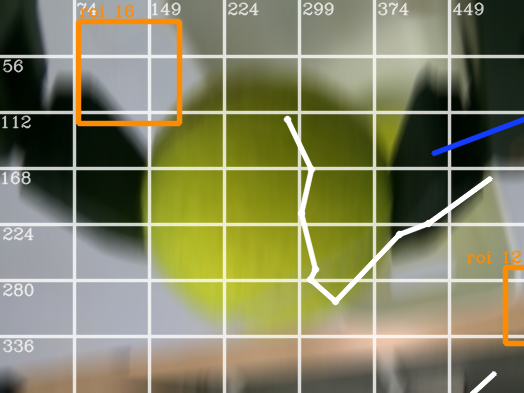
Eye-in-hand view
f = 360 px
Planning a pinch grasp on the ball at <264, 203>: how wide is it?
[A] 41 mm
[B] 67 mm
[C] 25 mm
B
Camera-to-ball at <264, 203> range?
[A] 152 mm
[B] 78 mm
B
